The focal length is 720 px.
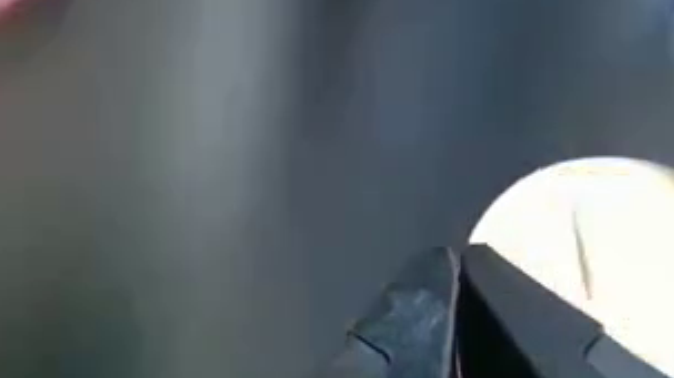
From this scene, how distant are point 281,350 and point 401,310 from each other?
8.4cm

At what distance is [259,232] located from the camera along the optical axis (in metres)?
0.179

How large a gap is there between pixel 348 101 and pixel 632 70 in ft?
0.350

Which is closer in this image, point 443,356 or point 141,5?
point 443,356

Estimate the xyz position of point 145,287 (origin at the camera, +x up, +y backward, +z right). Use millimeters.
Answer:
(-22, -165, -42)

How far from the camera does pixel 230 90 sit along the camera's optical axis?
207 millimetres

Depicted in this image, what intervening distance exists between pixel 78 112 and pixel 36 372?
2.82 inches

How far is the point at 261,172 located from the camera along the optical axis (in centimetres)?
19.0

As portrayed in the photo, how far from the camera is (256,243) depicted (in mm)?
177

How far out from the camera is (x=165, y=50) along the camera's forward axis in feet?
0.700

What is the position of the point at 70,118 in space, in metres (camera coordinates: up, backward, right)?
(0.018, -0.192, -0.068)

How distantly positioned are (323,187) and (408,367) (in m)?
0.124

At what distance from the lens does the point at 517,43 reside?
9.56 inches

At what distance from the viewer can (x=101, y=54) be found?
20.8 cm

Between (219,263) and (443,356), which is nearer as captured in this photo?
(443,356)

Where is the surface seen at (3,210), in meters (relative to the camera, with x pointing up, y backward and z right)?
(-0.005, -0.172, -0.076)

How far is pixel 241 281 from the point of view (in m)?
0.170

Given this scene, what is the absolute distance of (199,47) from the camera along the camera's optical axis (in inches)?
8.51

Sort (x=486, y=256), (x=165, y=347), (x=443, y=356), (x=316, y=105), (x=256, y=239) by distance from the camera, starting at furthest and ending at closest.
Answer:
(x=316, y=105) > (x=256, y=239) > (x=165, y=347) > (x=486, y=256) > (x=443, y=356)

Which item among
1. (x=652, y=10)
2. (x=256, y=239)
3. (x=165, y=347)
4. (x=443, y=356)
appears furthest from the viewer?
(x=652, y=10)

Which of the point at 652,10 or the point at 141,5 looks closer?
the point at 141,5
